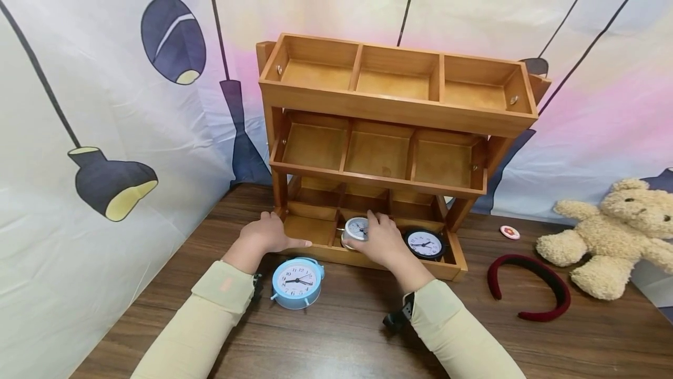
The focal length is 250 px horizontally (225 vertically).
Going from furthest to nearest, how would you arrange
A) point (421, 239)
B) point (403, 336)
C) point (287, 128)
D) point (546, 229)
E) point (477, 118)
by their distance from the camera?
1. point (546, 229)
2. point (421, 239)
3. point (287, 128)
4. point (403, 336)
5. point (477, 118)

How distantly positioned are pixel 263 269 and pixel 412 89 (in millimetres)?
460

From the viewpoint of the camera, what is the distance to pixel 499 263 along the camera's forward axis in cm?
53.9

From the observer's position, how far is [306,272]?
46.5 cm

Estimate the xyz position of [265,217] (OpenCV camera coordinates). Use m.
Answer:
(-0.157, 0.064, 0.495)

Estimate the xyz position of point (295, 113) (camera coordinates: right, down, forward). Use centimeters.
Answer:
(-9.8, -16.8, 49.7)

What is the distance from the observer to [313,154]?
0.515m

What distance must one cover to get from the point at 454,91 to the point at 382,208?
1.211ft

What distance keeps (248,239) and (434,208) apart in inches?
19.15

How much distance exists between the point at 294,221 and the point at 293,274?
0.175m

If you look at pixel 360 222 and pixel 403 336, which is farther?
pixel 360 222

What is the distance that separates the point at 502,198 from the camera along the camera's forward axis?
665 millimetres

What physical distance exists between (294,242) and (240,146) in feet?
0.974

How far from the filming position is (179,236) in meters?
0.512

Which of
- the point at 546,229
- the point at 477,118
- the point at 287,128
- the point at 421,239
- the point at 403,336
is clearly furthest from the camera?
the point at 546,229

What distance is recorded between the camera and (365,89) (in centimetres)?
41.4

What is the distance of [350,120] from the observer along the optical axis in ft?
1.583

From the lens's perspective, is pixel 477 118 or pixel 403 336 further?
pixel 403 336

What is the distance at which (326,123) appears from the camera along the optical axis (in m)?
0.512

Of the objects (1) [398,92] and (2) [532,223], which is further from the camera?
(2) [532,223]

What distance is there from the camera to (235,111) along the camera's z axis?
0.523 m

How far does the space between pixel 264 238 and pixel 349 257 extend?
18.2 cm

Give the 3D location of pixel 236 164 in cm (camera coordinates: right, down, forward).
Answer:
(-27.8, -6.9, 63.5)
